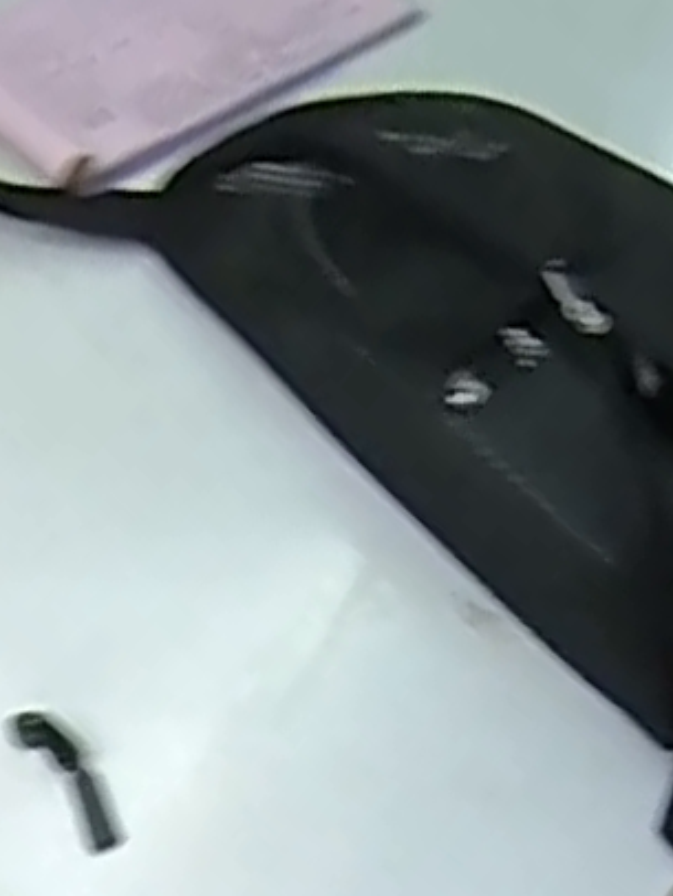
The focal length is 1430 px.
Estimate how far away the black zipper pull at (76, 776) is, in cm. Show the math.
Edge pixels: (20, 711), (117, 846)
Actual size ≈ 5.0 cm
Size in pixels = √((117 − 20)² + (846 − 711)²) = 166 px
Distance from the camera = focal length × actual size ÷ size in pixels = 1430 × 5.0 ÷ 166 = 43.1 cm
